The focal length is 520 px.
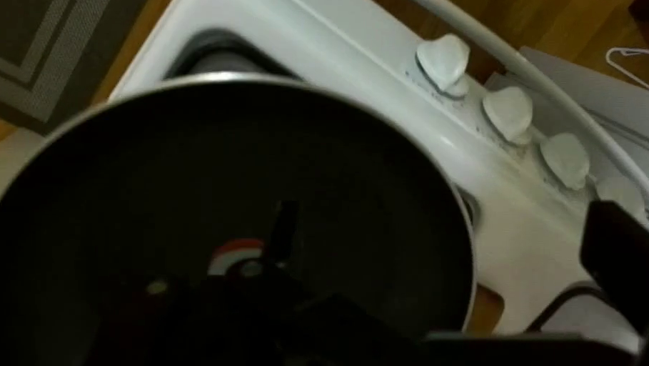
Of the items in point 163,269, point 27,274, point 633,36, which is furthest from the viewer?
point 633,36

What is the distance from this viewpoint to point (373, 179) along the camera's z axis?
0.306 m

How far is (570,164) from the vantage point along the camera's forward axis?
43.2 centimetres

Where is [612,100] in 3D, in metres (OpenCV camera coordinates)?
(0.516, -0.148, 0.916)

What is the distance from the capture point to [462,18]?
47.4 cm

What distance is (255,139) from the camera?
11.49 inches

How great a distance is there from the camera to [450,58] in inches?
14.37

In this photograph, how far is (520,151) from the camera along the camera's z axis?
1.311 ft

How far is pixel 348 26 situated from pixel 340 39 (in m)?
0.020

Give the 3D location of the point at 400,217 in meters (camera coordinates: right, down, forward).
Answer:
(0.046, 0.021, 0.320)

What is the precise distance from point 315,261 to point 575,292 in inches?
9.15

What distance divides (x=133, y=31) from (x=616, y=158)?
0.970m

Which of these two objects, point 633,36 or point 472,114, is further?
point 633,36

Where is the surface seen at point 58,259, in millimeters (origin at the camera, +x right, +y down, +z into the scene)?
(-147, 42, 296)

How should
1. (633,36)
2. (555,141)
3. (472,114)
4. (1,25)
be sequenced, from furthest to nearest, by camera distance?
(633,36) → (1,25) → (555,141) → (472,114)

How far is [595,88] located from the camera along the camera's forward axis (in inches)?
38.05

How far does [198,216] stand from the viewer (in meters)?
0.311

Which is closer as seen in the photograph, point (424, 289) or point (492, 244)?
point (424, 289)

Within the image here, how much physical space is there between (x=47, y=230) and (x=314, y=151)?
0.479ft

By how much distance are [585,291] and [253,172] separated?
0.979 feet

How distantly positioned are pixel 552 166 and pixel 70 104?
1.072 meters

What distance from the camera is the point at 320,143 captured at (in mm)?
293

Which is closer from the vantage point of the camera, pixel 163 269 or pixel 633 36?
pixel 163 269
